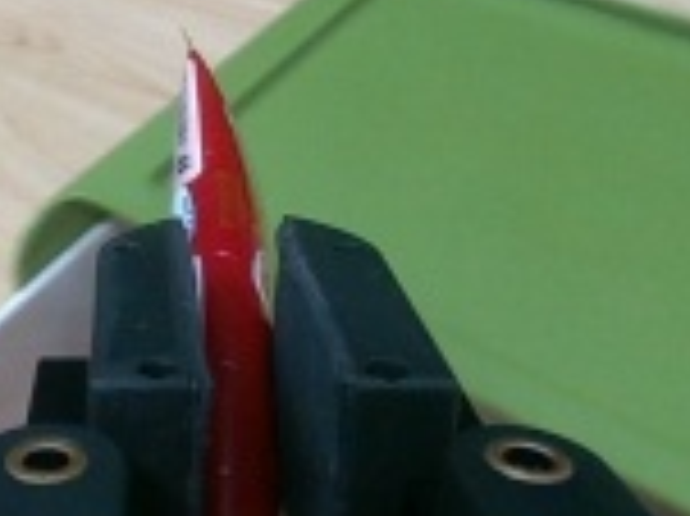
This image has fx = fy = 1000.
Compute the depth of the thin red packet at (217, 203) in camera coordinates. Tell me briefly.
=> Estimated at 0.128 m.
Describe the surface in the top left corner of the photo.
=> Light wood-look surface
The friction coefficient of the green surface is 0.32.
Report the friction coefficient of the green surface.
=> The friction coefficient of the green surface is 0.32.
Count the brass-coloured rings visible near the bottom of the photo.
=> There are two brass-coloured rings.
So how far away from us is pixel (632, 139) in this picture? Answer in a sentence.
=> The camera is 0.216 m from pixel (632, 139).
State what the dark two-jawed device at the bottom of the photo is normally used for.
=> Gripping and holding objects
